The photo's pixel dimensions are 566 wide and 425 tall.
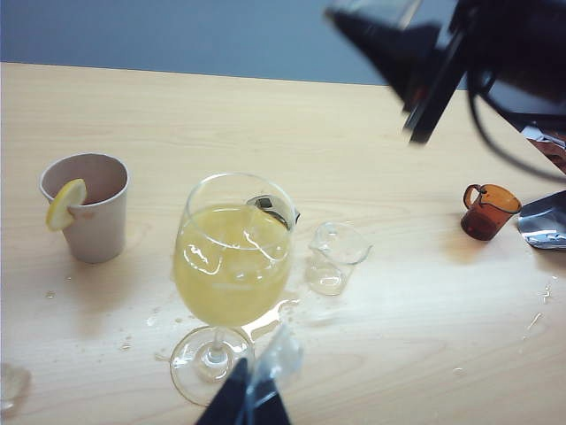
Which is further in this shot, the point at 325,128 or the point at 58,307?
the point at 325,128

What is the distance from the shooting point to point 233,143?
2.038 ft

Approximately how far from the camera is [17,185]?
47.2 centimetres

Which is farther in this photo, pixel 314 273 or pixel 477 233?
pixel 477 233

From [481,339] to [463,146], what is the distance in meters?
0.43

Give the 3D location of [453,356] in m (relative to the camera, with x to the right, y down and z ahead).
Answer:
(0.174, 0.152, 0.431)

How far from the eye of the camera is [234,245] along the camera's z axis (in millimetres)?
250

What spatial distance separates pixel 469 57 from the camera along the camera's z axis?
0.779ft

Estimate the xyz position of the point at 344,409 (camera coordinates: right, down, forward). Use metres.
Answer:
(0.049, 0.178, 0.367)

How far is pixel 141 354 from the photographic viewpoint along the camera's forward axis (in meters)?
0.36

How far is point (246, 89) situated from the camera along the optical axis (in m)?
0.75

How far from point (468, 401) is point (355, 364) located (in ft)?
0.38

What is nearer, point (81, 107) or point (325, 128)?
point (81, 107)

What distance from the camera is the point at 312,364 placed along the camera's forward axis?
391mm

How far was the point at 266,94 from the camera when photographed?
755mm

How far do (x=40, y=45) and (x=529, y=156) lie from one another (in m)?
0.90

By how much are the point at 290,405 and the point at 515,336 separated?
284mm

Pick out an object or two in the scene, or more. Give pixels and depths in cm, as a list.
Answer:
- goblet (232, 256): 24.1 cm
